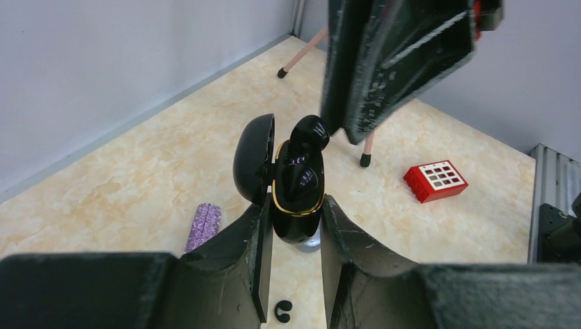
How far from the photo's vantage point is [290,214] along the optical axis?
0.390 ft

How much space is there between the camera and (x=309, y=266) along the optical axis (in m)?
0.43

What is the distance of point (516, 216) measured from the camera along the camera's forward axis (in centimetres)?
56.8

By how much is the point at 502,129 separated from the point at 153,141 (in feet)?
2.71

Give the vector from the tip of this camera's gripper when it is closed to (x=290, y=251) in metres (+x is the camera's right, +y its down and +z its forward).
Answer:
(-0.007, 0.110, 0.294)

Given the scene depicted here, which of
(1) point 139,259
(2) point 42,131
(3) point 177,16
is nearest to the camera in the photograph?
(1) point 139,259

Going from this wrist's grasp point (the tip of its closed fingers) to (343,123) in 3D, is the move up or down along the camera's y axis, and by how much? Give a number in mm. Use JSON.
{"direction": "up", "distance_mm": 38}

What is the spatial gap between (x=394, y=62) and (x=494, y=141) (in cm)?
72.0

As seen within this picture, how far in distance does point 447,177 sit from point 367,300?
0.57 m

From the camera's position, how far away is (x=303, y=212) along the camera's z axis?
0.12 m

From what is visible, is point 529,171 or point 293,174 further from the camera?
point 529,171

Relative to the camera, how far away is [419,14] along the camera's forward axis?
138 millimetres

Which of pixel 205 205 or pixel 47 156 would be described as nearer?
pixel 205 205

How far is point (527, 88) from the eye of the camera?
2.221 ft

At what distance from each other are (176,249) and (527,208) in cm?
65.8

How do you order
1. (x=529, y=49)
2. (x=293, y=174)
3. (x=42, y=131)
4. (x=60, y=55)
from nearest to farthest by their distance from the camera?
(x=293, y=174) → (x=60, y=55) → (x=42, y=131) → (x=529, y=49)

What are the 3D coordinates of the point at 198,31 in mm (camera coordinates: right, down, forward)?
(-201, -274, 609)

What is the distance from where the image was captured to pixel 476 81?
0.72 meters

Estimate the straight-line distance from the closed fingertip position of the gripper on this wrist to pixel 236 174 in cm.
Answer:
4.1

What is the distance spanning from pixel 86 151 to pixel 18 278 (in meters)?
0.57

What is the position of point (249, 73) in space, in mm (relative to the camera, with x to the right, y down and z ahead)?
(-111, -218, 710)

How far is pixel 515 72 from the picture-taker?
0.67m

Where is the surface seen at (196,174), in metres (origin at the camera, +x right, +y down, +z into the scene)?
(-0.168, 0.017, 0.501)

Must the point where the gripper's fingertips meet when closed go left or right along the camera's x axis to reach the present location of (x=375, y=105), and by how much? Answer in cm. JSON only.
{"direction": "right", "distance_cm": 3.8}

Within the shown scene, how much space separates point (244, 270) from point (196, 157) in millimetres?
486

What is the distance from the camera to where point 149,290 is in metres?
0.03

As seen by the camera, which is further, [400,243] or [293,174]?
[400,243]
